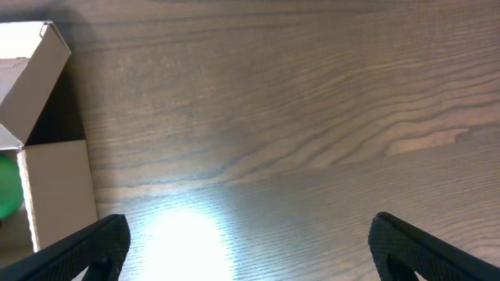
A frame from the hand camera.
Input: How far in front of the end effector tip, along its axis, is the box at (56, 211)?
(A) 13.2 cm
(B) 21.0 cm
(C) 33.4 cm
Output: (A)
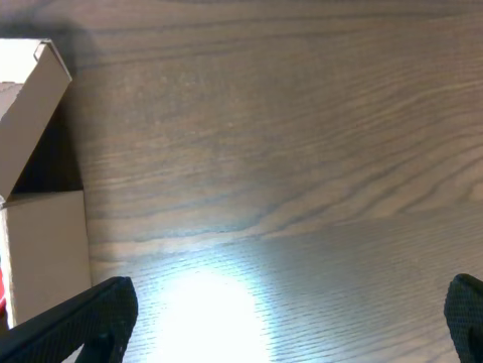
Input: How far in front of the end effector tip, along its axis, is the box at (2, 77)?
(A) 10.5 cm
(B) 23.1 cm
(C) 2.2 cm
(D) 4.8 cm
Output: (B)
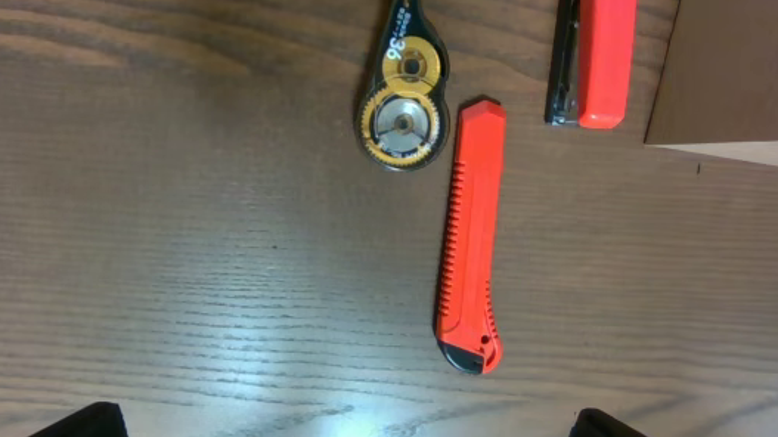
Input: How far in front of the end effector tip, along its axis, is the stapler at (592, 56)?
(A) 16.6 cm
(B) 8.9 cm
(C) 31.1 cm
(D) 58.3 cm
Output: (A)
